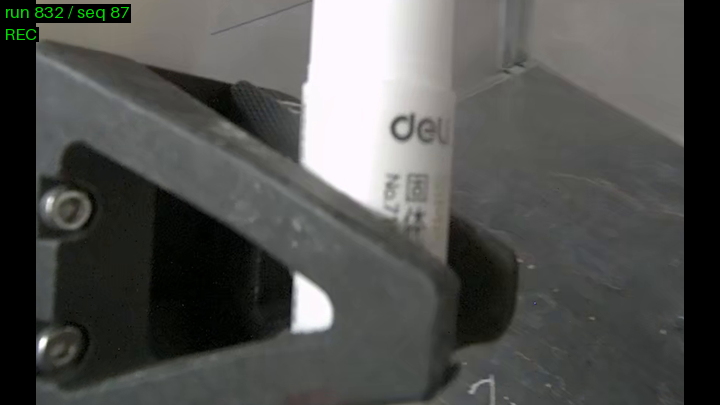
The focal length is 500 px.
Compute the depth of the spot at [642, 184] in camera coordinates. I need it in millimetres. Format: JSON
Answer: {"value_mm": 567}
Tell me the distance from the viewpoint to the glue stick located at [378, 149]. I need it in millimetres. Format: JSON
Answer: {"value_mm": 67}
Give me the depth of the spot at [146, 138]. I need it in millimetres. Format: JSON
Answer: {"value_mm": 70}
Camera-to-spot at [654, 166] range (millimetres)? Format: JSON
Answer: {"value_mm": 584}
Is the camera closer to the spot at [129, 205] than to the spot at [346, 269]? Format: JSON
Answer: {"value": false}
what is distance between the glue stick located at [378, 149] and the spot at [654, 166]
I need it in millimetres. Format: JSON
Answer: {"value_mm": 624}
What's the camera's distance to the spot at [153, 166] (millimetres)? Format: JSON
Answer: {"value_mm": 70}
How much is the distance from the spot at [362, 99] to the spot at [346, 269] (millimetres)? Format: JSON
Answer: {"value_mm": 22}
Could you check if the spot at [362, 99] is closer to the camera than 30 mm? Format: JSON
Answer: {"value": false}
